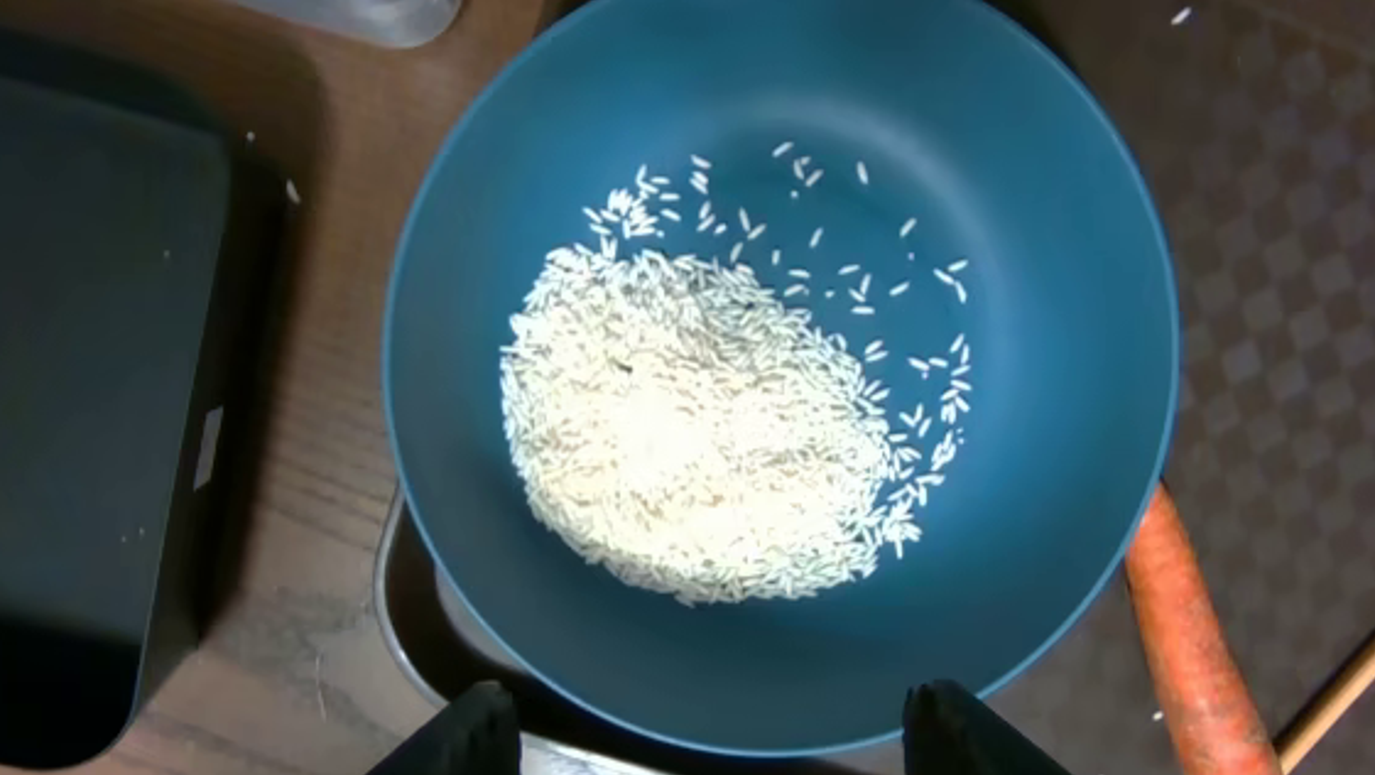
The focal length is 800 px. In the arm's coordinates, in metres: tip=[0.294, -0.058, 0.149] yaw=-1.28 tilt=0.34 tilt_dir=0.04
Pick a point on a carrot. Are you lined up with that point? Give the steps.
Carrot: pixel (1229, 761)
Where the gripper would land: (667, 491)
Offset right in the picture ≈ 0.176 m
Offset up in the picture ≈ -0.084 m
Picture right, in the arm's axes = (cos(yaw), sin(yaw)) = (cos(-1.28), sin(-1.28)) = (0.287, -0.958)
Picture up, in the arm's axes = (-sin(yaw), cos(yaw)) = (0.958, 0.287)
Move = offset right × picture right + offset up × picture up = 0.176 × (0.287, -0.958) + (-0.084) × (0.958, 0.287) = (-0.030, -0.193) m
Target = tip + move = (0.294, -0.058) + (-0.030, -0.193) = (0.264, -0.251) m
Length of the move = √((-0.030)² + (-0.193)²) = 0.195 m
Lined up (within 0.02 m)? 0.195 ≥ 0.02, so no
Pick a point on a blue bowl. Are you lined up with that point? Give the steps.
Blue bowl: pixel (900, 84)
Where the gripper would land: (667, 491)
Offset right in the picture ≈ 0.063 m
Offset up in the picture ≈ 0.115 m
Picture right, in the arm's axes = (cos(yaw), sin(yaw)) = (cos(-1.28), sin(-1.28)) = (0.287, -0.958)
Picture up, in the arm's axes = (-sin(yaw), cos(yaw)) = (0.958, 0.287)
Move = offset right × picture right + offset up × picture up = 0.063 × (0.287, -0.958) + 0.115 × (0.958, 0.287) = (0.128, -0.027) m
Target = tip + move = (0.294, -0.058) + (0.128, -0.027) = (0.422, -0.085) m
Length of the move = √(0.128² + (-0.027)²) = 0.131 m
Lined up (within 0.02 m)? 0.131 ≥ 0.02, so no
